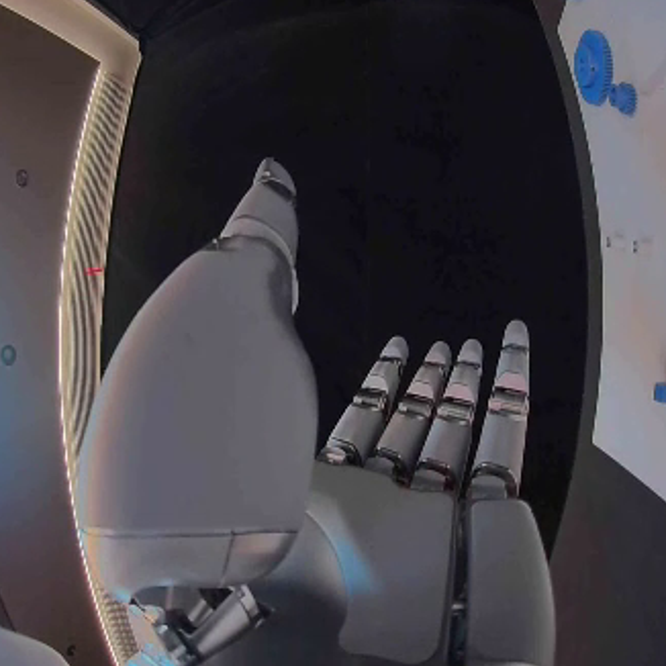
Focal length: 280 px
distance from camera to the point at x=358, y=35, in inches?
about 23.2 inches
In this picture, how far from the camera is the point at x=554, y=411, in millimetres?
about 456 millimetres
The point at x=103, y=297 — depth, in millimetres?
about 1032 millimetres
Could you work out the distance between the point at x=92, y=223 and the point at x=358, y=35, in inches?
about 49.8 inches
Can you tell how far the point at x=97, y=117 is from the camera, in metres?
about 0.874 metres
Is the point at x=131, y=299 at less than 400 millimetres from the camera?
no
